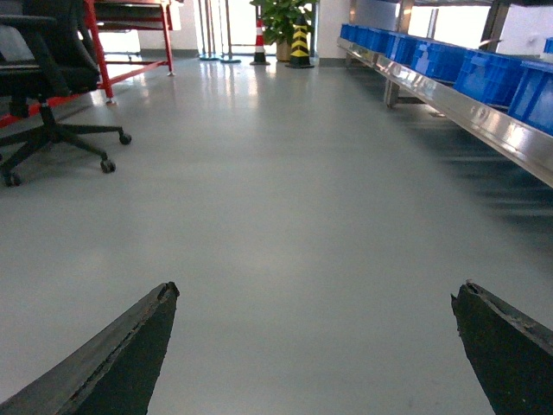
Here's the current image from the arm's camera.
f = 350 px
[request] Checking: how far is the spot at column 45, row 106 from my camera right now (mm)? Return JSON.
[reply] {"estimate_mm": 1599}
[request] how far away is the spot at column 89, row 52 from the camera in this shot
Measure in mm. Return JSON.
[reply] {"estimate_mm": 1582}
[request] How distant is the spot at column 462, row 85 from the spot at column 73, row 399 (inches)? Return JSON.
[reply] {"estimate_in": 65.1}
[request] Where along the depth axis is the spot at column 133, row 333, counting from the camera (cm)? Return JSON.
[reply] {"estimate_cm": 7.9}
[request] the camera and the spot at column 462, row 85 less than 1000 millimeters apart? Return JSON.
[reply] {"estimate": false}
